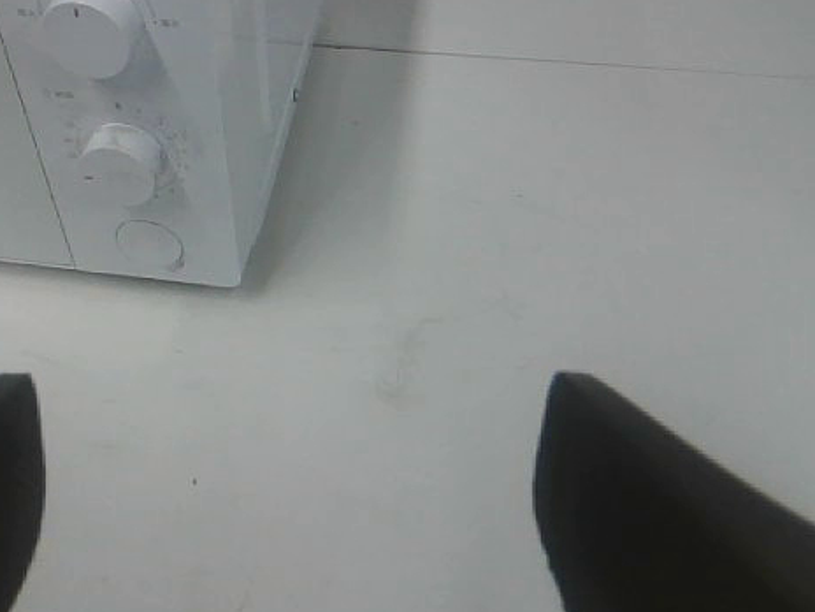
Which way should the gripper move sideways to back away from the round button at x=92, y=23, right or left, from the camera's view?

right

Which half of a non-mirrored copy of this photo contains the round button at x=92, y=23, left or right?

left

